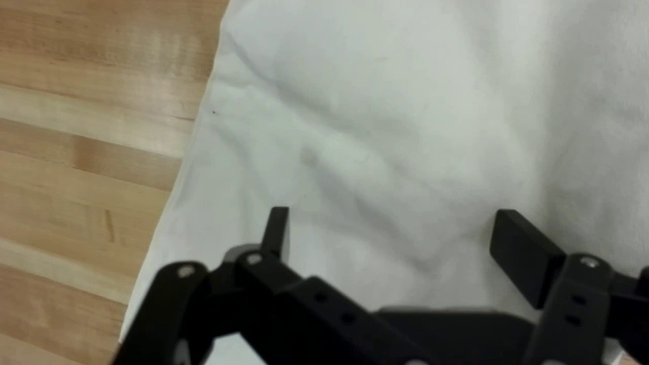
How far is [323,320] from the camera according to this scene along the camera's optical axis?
8.1 centimetres

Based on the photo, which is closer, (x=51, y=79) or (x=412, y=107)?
(x=412, y=107)

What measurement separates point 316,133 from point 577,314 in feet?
0.454

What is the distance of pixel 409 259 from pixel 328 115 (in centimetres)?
8.4

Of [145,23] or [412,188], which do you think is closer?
[412,188]

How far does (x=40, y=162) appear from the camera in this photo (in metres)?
0.283

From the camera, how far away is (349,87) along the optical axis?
0.183 m

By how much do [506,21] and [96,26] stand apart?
24.2 cm

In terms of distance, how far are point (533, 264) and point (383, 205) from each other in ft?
0.238

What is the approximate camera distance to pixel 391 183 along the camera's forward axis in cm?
18.3

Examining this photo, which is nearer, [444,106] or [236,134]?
[444,106]

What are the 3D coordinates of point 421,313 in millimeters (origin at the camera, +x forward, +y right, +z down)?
(94, 24, 33)

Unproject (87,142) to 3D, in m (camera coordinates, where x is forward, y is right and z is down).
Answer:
(0.267, -0.170, -0.029)

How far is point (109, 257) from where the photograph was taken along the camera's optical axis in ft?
0.959

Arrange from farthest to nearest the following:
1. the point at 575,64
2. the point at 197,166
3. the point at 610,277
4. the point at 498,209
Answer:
the point at 197,166 → the point at 498,209 → the point at 575,64 → the point at 610,277

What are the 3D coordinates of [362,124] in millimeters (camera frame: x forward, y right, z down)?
(185, 18, -29)

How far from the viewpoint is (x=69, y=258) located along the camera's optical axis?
304mm

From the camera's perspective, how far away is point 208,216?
0.226 metres

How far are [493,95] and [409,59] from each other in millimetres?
41

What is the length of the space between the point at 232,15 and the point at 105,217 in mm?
186

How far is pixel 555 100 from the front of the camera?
0.519ft

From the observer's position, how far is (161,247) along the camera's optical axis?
0.793 feet

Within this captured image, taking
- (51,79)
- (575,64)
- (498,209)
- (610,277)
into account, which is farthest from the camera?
(51,79)
